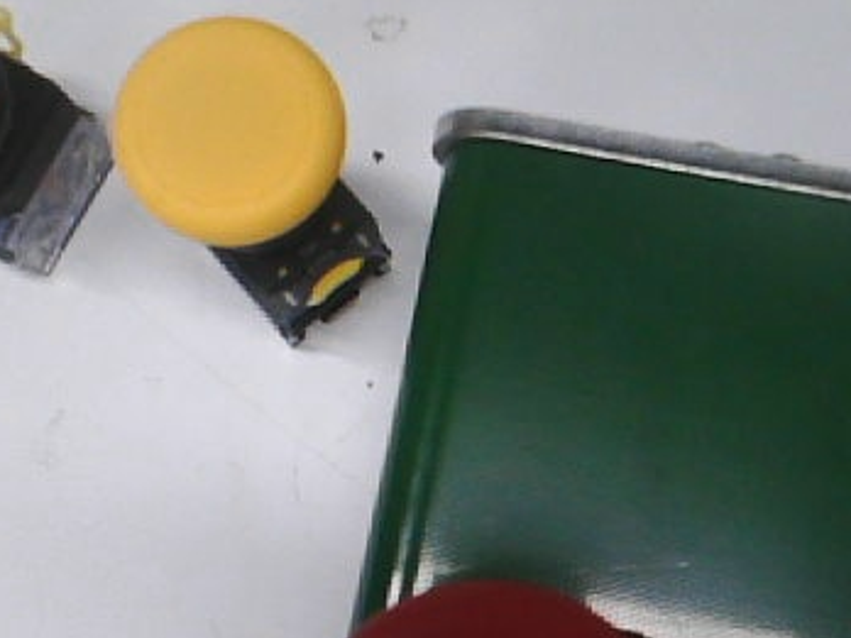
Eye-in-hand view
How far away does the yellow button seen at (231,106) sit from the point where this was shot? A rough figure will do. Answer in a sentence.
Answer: I'd estimate 8 inches.
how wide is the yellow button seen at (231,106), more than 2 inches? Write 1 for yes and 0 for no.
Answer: 0
